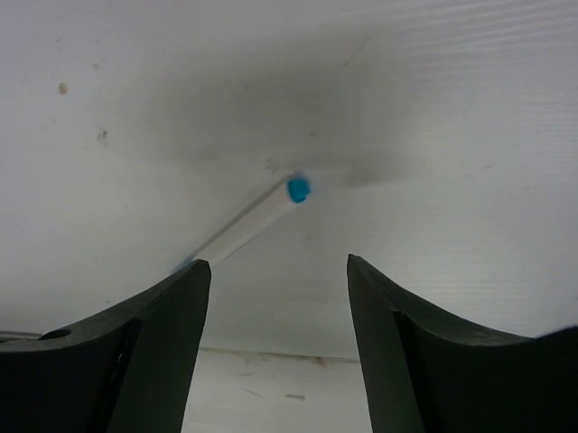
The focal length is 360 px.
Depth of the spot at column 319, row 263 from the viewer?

Around 209 millimetres.

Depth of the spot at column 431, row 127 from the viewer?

Around 152 millimetres.

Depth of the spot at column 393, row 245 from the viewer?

Around 192 millimetres.

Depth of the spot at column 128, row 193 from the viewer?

Around 203 millimetres.

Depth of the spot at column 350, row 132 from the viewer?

Around 159 millimetres.

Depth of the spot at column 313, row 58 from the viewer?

Around 144 millimetres.

